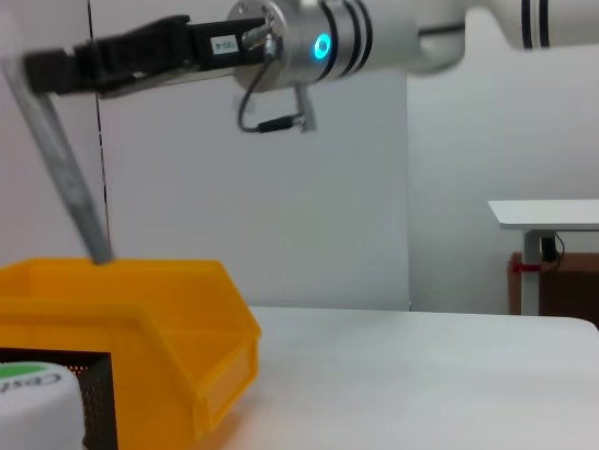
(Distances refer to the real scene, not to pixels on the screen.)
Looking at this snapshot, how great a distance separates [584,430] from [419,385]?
13.6 centimetres

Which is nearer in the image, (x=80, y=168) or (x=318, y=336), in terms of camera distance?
(x=318, y=336)

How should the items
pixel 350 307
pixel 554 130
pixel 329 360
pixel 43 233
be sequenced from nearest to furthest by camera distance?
pixel 329 360 → pixel 43 233 → pixel 350 307 → pixel 554 130

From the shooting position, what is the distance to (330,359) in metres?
0.662

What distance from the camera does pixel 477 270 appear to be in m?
2.553

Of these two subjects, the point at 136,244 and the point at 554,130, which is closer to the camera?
the point at 136,244

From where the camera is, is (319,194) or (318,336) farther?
(319,194)

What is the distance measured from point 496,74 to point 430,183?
44.7cm

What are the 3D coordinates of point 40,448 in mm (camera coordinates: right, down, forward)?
(-50, 43, 127)

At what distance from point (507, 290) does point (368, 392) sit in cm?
210.4

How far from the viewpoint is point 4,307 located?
17.67 inches

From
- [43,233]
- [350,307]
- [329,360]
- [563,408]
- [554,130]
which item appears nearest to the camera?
[563,408]

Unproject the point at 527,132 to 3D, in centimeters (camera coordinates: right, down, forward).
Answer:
(81.2, -33.1, 244.8)

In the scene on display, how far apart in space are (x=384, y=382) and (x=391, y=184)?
0.994 feet

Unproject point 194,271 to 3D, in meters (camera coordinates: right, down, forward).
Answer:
(-0.087, 0.039, 0.551)

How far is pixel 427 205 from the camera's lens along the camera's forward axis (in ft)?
8.374

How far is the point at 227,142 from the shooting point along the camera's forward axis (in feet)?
2.838

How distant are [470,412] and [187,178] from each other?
1.625 feet

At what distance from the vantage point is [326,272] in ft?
2.835

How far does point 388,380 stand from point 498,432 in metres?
0.123

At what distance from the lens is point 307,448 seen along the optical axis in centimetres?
48.1

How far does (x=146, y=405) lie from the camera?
436 millimetres

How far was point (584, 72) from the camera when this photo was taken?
238.9cm
